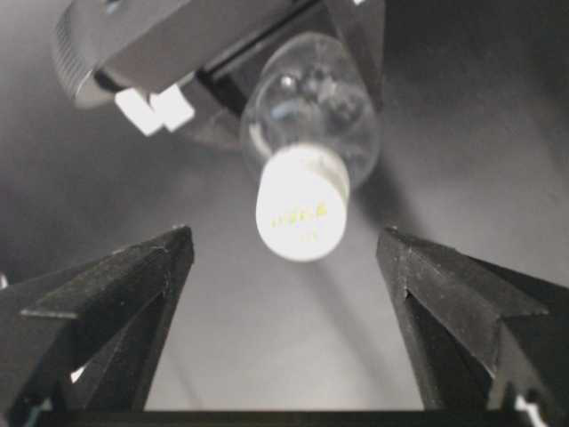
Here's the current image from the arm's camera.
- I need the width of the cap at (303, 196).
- Edge to edge, the cap at (303, 196) spans 3.1cm.
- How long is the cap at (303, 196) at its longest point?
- The longest visible dimension of the cap at (303, 196) is 4.3cm.
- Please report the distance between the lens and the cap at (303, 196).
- The cap at (303, 196) appears at a camera distance of 19.5cm.
